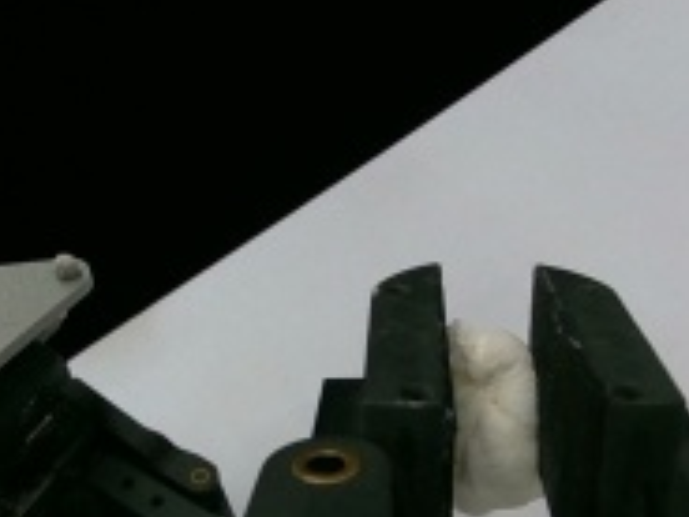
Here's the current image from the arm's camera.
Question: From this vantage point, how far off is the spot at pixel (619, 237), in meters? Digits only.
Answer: 0.344

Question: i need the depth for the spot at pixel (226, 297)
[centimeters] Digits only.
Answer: 47.8

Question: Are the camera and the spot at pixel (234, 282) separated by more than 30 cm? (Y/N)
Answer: Y

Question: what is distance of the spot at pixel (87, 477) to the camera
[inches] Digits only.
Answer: 7.5

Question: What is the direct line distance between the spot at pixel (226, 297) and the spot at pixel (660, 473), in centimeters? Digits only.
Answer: 41.7

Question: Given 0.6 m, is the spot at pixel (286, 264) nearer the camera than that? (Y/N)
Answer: Y

